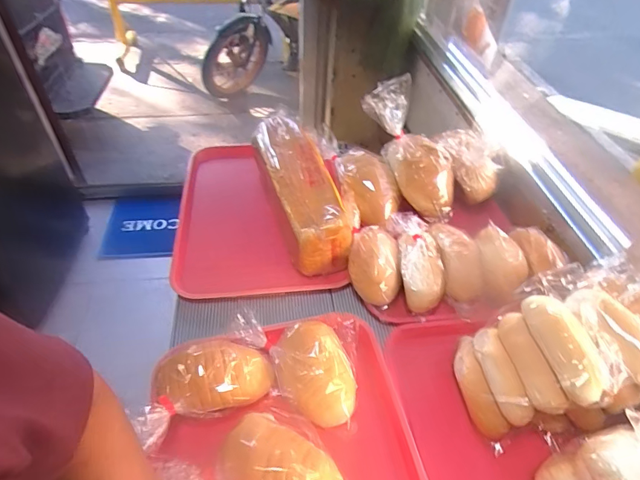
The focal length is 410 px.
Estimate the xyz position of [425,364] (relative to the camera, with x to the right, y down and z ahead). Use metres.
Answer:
(0.149, 0.175, 0.583)

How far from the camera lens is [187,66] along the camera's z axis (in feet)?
8.643

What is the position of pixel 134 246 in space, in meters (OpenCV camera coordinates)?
(-0.733, 0.028, 1.644)

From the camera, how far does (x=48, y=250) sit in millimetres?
1703

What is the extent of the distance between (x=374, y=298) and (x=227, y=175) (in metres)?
0.432

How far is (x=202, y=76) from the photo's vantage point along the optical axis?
2590 mm

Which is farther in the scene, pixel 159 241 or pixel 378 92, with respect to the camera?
pixel 159 241

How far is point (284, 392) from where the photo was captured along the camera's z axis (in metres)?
0.500

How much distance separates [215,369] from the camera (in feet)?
1.633

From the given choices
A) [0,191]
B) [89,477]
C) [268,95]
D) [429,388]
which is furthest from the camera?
[268,95]

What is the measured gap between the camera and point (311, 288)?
651 mm

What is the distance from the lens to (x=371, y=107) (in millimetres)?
748

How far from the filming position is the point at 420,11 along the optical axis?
1.109 m

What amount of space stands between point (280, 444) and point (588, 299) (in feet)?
1.230

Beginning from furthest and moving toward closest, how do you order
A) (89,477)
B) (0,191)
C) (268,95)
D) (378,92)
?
(268,95)
(0,191)
(378,92)
(89,477)

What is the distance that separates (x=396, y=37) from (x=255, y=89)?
63.86 inches

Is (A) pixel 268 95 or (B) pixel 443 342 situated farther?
(A) pixel 268 95

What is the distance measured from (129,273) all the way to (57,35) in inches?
51.09

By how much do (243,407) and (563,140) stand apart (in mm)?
785

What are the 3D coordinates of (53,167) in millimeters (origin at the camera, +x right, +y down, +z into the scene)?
(-1059, -287, 1656)

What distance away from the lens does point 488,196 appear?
743 millimetres

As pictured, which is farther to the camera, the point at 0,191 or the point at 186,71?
the point at 186,71

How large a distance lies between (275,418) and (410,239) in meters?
0.330
